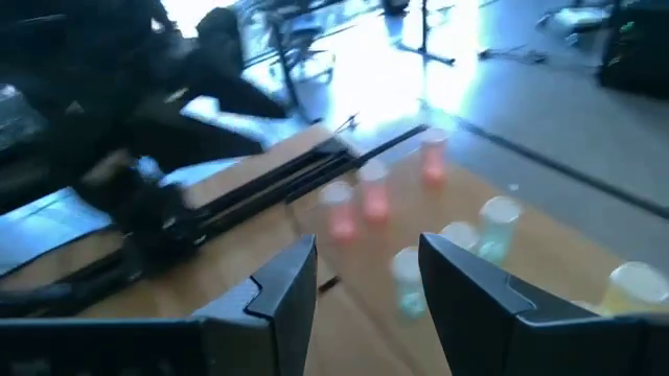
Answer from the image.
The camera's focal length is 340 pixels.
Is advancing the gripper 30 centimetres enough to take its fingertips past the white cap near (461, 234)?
yes
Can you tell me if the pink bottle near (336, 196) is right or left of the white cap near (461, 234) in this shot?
left
